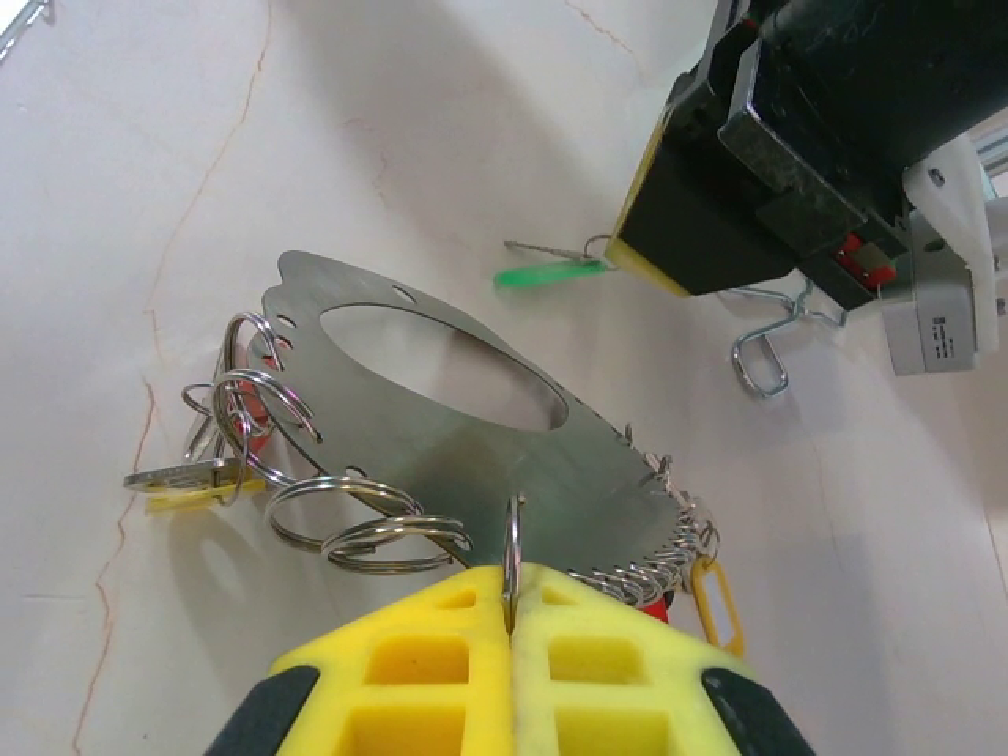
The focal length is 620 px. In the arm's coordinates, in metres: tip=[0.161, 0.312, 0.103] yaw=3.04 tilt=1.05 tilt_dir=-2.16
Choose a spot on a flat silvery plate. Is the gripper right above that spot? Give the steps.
Flat silvery plate: at (441, 426)
Spot straight below the gripper: (284, 617)
Gap right in the image ≈ 0.038 m
Gap up in the image ≈ 0.058 m
Image right, in the arm's axes = (cos(yaw), sin(yaw)) = (cos(3.04), sin(3.04)) = (-0.995, 0.101)
Image up, in the arm's axes = (-sin(yaw), cos(yaw)) = (-0.101, -0.995)
Move = gap right × image right + gap up × image up = 0.038 × (-0.995, 0.101) + 0.058 × (-0.101, -0.995) = (-0.044, -0.054) m
Target = tip + move = (0.161, 0.312) + (-0.044, -0.054) = (0.117, 0.258) m
Distance to move = √((-0.044)² + (-0.054)²) = 0.070 m
Lined up (within 0.02 m)? 0.070 ≥ 0.02, so no
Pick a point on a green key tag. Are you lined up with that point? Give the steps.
Green key tag: at (552, 271)
Spot straight below the gripper: (284, 617)
Gap right in the image ≈ 0.095 m
Gap up in the image ≈ 0.142 m
Image right, in the arm's axes = (cos(yaw), sin(yaw)) = (cos(3.04), sin(3.04)) = (-0.995, 0.101)
Image up, in the arm's axes = (-sin(yaw), cos(yaw)) = (-0.101, -0.995)
Move = gap right × image right + gap up × image up = 0.095 × (-0.995, 0.101) + 0.142 × (-0.101, -0.995) = (-0.109, -0.132) m
Target = tip + move = (0.161, 0.312) + (-0.109, -0.132) = (0.052, 0.180) m
Distance to move = √((-0.109)² + (-0.132)²) = 0.171 m
Lined up (within 0.02 m)? 0.171 ≥ 0.02, so no
